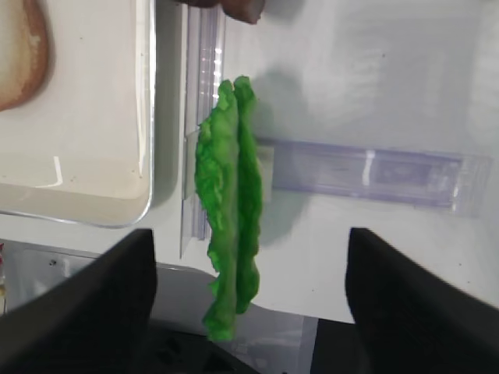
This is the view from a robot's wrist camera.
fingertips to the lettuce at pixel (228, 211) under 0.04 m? Yes.
